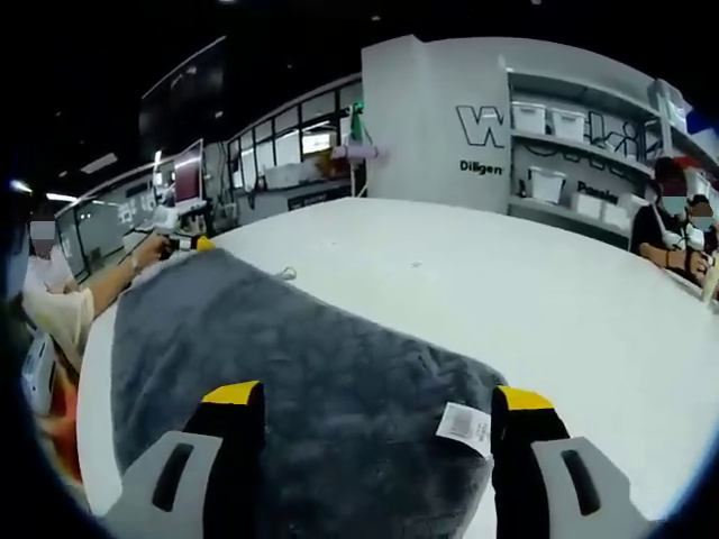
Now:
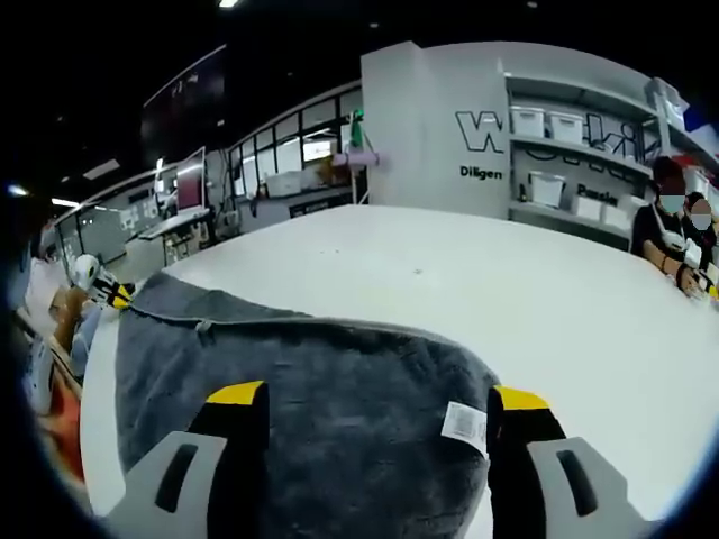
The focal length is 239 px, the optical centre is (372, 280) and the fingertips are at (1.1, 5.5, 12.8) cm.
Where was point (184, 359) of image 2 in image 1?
[180, 355]
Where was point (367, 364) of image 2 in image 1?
[364, 361]
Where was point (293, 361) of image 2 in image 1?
[289, 356]
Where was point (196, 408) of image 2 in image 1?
[191, 406]
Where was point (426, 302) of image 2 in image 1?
[426, 295]
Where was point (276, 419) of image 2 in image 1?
[272, 418]
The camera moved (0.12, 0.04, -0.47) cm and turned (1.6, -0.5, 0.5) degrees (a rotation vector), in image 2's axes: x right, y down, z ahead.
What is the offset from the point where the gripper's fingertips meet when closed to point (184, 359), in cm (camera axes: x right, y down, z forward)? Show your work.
Same point in image 1: (180, 355)
Lens distortion: too large to triangulate
Depth ≈ 20.1 cm
Right of the camera ≈ -21.8 cm
Down from the camera ≈ 9.2 cm
Offset = (right, down, depth) − fingertips = (-21.8, 9.2, 20.1) − (1.1, 5.5, 12.8) = (-22.9, 3.7, 7.3) cm
Between the fingers? no
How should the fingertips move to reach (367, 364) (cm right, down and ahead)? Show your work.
Same point in image 1: (364, 361)
Lens distortion: small
Corrected for the turn = (364, 361) rotated by (-1.6, 0.5, -0.5) degrees = (367, 369)
Shift in y = 369 − 364 = 5 px, too small to triangulate
Depth ≈ 20.4 cm
Right of the camera ≈ -0.5 cm
Down from the camera ≈ 7.5 cm
Offset = (right, down, depth) − fingertips = (-0.5, 7.5, 20.4) − (1.1, 5.5, 12.8) = (-1.6, 2.0, 7.6) cm
Between the fingers? no
